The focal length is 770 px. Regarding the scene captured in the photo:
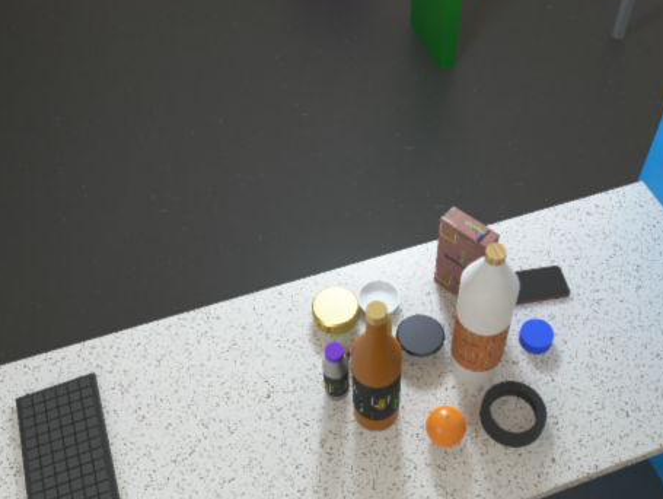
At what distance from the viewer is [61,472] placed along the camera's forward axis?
122.9 cm

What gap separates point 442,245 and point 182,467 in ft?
1.840

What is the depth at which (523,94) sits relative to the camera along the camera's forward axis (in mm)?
2708

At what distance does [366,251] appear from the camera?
2305 millimetres

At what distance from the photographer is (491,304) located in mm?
1116

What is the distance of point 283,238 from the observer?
92.52 inches

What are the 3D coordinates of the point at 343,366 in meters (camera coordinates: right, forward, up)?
(0.019, 1.221, -0.185)

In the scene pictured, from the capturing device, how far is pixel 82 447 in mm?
1250

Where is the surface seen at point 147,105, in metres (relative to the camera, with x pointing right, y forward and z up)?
(-0.652, 2.748, 0.511)

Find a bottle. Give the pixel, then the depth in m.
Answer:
(335, 372), 1.221 m

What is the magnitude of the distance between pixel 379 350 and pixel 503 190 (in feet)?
4.801

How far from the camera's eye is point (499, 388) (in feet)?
4.157

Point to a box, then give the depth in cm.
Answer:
[459,247], 130.0 cm

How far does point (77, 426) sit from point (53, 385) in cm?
9.7

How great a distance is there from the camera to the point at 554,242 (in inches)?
58.13

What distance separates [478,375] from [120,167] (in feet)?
5.467
